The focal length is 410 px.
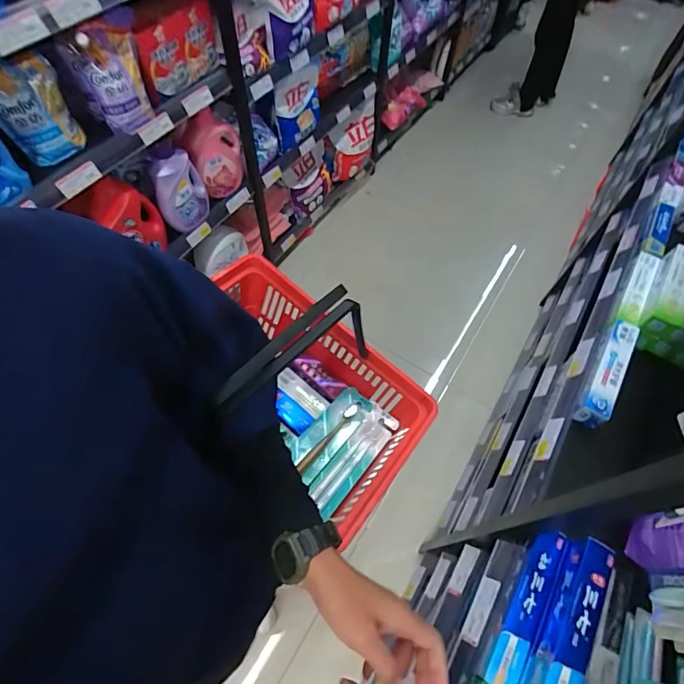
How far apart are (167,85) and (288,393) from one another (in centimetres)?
82.8

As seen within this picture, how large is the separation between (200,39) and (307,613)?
1584 millimetres

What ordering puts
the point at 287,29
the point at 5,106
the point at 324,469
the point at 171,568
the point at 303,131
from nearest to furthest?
the point at 171,568
the point at 324,469
the point at 5,106
the point at 287,29
the point at 303,131

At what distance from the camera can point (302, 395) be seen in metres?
0.74

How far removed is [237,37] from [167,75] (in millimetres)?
294

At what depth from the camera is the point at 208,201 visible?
1319 mm

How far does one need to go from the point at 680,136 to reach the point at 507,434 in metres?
0.94

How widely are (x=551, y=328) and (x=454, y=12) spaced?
175.4 cm

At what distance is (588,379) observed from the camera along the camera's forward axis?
0.80m

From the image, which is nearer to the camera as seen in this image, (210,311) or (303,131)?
(210,311)

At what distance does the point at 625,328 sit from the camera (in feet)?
2.68

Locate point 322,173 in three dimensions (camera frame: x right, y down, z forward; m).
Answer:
(-0.088, -0.757, 1.838)

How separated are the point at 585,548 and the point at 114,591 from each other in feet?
1.94

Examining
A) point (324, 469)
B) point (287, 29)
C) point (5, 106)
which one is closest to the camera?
point (324, 469)

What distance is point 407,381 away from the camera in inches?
26.57

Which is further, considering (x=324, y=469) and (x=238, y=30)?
(x=238, y=30)

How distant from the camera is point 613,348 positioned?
0.80 meters

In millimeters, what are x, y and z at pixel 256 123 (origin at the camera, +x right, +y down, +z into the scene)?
(-291, -740, 1388)

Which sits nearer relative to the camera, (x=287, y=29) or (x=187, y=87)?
(x=187, y=87)

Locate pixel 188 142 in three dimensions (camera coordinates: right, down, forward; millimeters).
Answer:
(-463, -602, 1238)

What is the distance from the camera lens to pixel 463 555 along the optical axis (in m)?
0.86

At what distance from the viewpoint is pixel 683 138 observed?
111.3cm

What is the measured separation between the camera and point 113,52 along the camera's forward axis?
0.86 m
